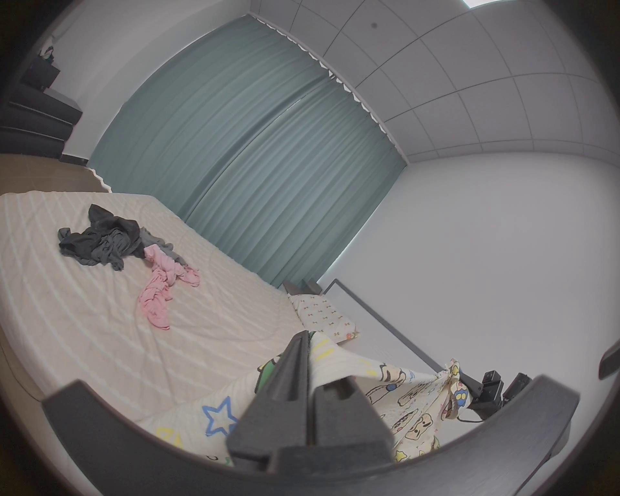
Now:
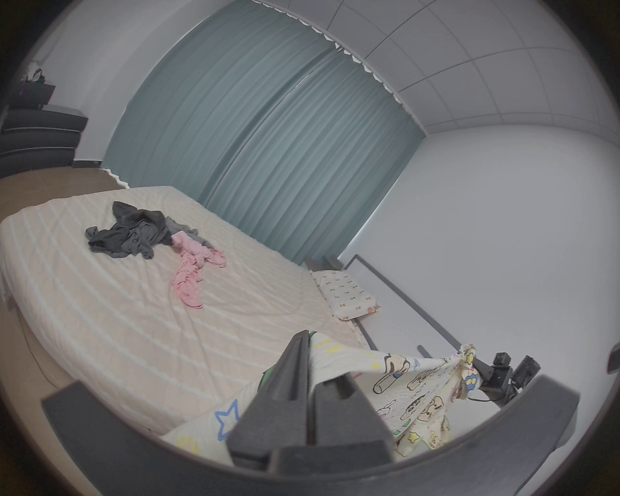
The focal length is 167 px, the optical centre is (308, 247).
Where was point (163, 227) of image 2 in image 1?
[136, 238]
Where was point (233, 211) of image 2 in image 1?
[213, 227]
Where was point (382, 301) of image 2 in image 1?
[362, 327]
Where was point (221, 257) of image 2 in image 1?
[194, 276]
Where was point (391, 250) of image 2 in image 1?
[370, 275]
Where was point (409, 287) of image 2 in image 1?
[389, 313]
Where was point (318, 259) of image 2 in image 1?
[297, 282]
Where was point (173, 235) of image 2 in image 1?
[146, 248]
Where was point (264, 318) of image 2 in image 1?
[236, 345]
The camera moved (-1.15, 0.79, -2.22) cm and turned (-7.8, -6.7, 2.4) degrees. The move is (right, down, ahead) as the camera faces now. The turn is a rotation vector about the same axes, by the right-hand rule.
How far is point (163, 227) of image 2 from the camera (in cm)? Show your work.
Same point in image 1: (136, 238)
Lens distortion: too large to triangulate
Depth ≈ 59.6 cm
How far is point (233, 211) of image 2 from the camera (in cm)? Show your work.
Same point in image 1: (213, 227)
Lens distortion: too large to triangulate
Depth ≈ 167.3 cm
